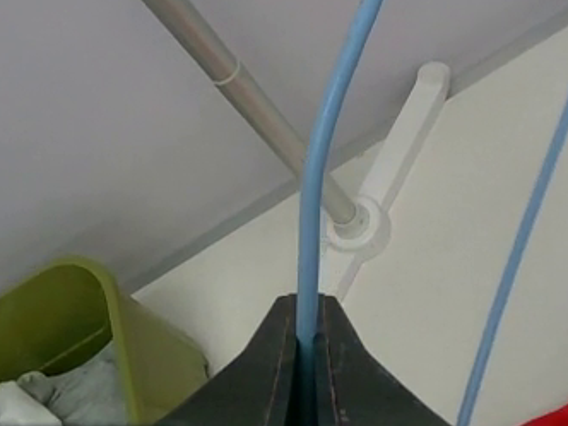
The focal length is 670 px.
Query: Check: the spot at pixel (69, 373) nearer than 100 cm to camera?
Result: Yes.
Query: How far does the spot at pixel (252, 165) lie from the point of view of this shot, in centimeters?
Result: Approximately 71.0 cm.
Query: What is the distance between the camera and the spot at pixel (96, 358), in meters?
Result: About 0.631 m.
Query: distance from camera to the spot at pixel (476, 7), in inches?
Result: About 25.2 in.
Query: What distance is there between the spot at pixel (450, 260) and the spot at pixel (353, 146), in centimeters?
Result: Approximately 18.3 cm.
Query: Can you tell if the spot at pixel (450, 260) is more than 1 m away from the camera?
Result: No.
